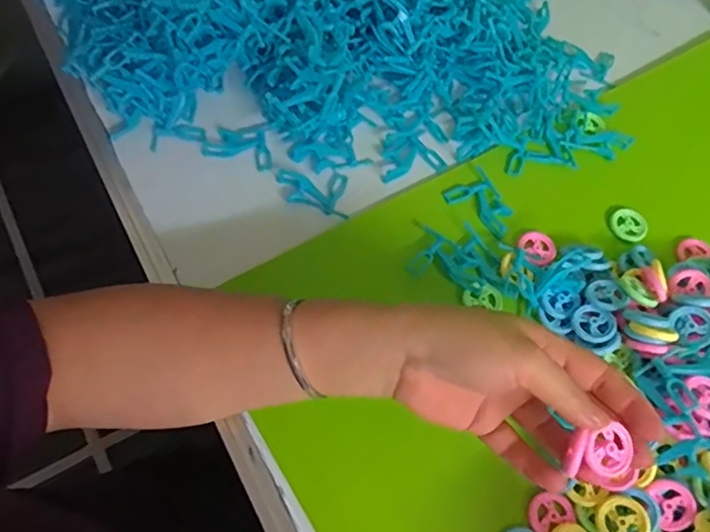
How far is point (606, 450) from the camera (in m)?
0.321
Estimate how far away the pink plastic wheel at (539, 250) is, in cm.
47.0
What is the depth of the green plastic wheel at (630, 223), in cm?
48.9
